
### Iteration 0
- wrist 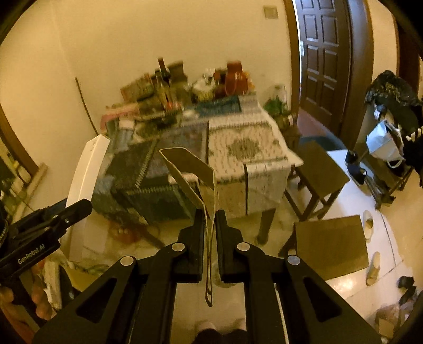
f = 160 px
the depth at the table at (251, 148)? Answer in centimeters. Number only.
45.8
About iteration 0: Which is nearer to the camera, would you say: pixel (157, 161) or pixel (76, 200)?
pixel (76, 200)
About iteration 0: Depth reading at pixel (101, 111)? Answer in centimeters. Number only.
96.4

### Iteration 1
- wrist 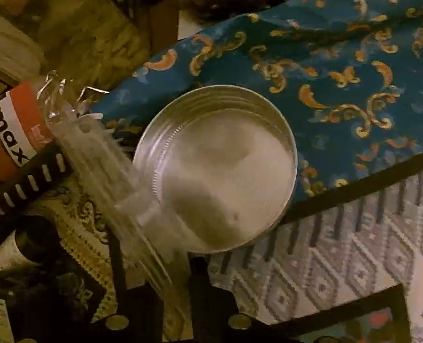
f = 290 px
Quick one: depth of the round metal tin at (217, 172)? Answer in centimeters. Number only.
11.8
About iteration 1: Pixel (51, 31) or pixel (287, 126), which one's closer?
pixel (287, 126)
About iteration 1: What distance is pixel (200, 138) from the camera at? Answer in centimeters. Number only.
12.3
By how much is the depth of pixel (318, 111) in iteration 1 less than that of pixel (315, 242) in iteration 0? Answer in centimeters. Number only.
35.6
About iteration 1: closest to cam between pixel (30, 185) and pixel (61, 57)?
pixel (30, 185)
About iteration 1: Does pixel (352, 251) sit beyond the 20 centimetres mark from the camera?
no
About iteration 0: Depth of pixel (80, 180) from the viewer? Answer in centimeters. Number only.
14.8
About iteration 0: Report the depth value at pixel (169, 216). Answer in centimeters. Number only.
56.6
